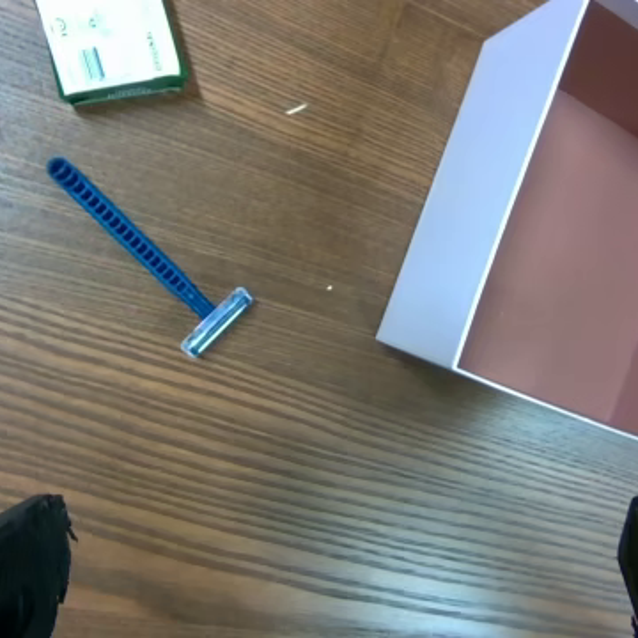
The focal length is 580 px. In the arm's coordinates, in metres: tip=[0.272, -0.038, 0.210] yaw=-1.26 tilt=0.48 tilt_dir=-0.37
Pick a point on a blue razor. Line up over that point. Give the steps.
Blue razor: at (218, 316)
Spot straight below the gripper: (216, 345)
Gap right in the image ~ 0.000 m
Gap up in the image ~ 0.017 m
Image right, in the arm's axes = (cos(yaw), sin(yaw)) = (cos(-1.26), sin(-1.26)) = (0.306, -0.952)
Image up, in the arm's axes = (-sin(yaw), cos(yaw)) = (0.952, 0.306)
Move = gap right * image right + gap up * image up = 0.000 * (0.306, -0.952) + 0.017 * (0.952, 0.306) = (0.016, 0.005) m
Target = tip + move = (0.272, -0.038) + (0.016, 0.005) = (0.288, -0.033) m
Distance to move = sqrt(0.016**2 + 0.005**2) = 0.017 m
Lined up before moving (within 0.02 m)? 0.017 < 0.02, so yes
